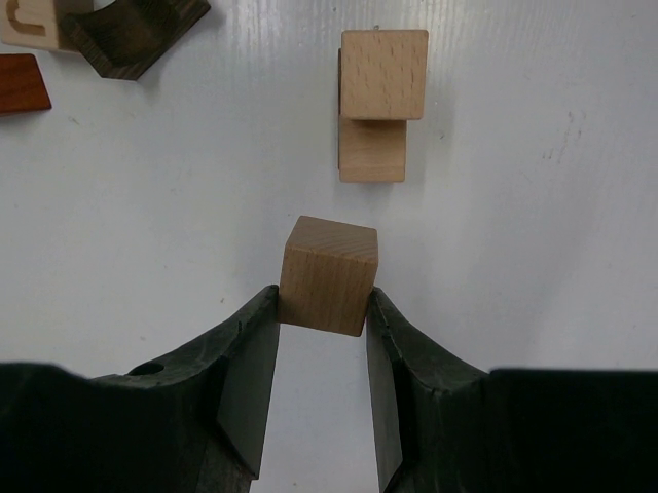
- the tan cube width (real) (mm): 30
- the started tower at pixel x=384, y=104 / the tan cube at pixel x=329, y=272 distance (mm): 63
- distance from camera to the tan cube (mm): 130
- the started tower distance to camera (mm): 143
